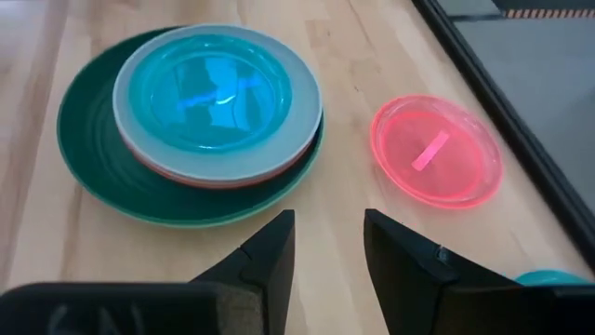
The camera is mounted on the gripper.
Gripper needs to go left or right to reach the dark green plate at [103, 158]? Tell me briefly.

Left for the dark green plate at [103, 158].

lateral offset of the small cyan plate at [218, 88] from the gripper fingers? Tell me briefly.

93 mm left, more or less.

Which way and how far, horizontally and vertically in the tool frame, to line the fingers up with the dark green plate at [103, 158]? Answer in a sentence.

The gripper should go 186 mm left and 29 mm down.

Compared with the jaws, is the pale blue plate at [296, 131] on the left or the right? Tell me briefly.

Left, that's it.

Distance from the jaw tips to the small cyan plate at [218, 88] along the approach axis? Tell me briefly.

Approx. 225 mm.

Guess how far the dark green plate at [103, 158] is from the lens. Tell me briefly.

Looks like 269 mm.

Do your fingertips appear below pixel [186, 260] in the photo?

No.

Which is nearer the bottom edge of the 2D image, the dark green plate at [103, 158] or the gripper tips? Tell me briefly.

The gripper tips are nearer the bottom of the 2D image than the dark green plate at [103, 158].

